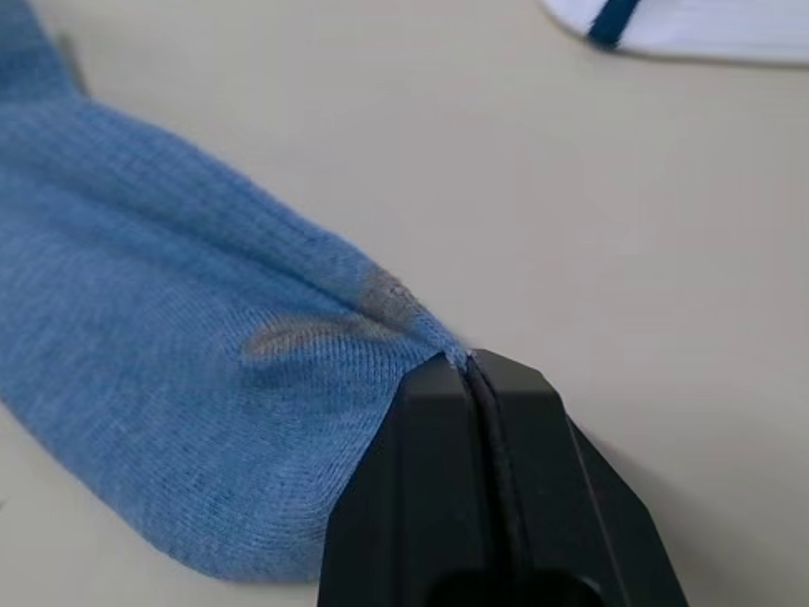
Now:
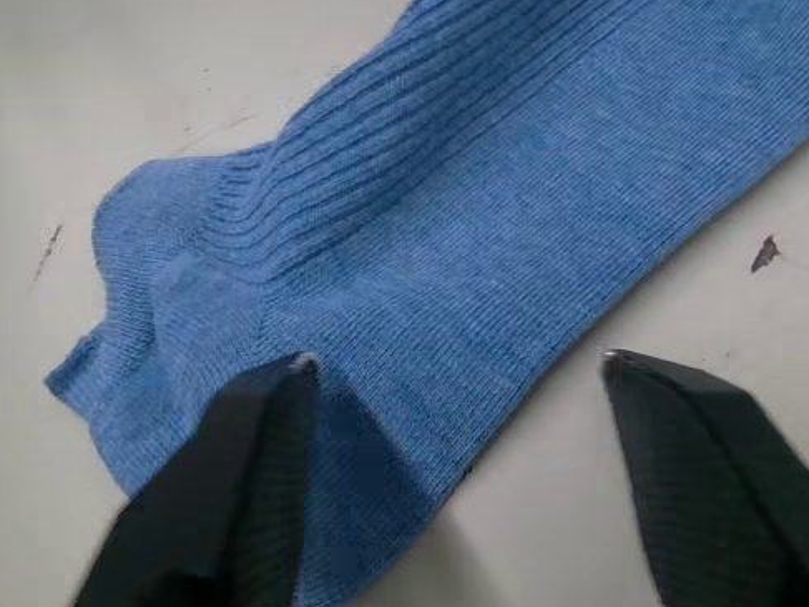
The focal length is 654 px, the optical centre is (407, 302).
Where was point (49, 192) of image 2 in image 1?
out of view
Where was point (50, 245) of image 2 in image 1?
out of view
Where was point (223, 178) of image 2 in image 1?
out of view
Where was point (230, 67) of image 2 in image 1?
out of view
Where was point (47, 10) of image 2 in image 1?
out of view
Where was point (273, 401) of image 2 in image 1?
on the gripper
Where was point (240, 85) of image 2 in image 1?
out of view
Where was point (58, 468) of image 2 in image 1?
out of view
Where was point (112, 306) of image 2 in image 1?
out of view
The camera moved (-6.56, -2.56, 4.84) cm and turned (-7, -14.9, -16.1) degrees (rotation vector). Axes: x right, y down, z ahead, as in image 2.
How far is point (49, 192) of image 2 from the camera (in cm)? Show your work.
In image 1: out of view, so can't triangulate
Depth ~ 16.6 cm
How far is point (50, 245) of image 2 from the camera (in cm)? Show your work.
In image 1: out of view, so can't triangulate
Depth ~ 15.4 cm
